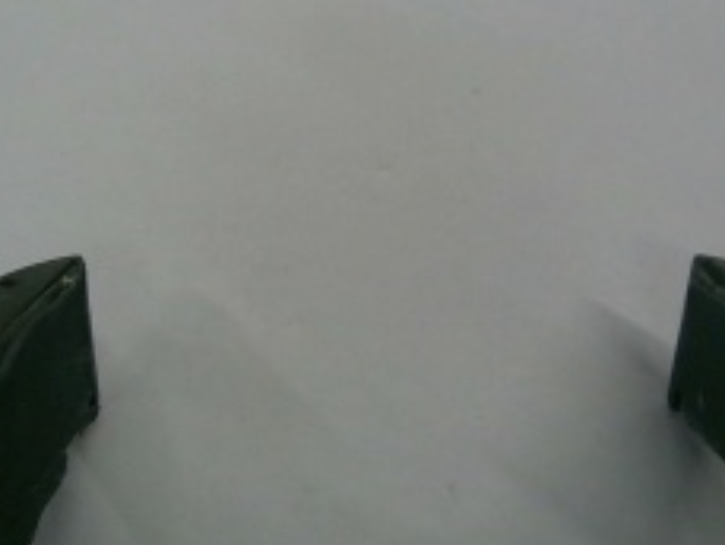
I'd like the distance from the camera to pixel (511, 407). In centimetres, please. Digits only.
10
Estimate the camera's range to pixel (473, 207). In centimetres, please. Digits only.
12
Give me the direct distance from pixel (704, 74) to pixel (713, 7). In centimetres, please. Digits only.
2
